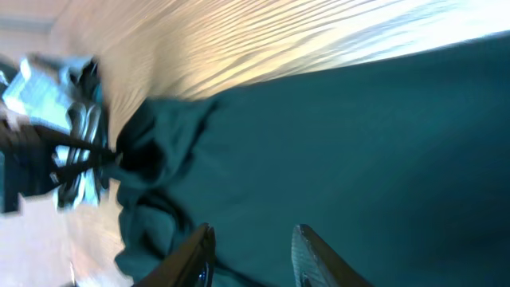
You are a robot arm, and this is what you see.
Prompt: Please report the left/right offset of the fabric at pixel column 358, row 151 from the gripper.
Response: 7.6 centimetres right.

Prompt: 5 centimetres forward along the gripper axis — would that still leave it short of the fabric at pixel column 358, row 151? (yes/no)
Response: Yes.

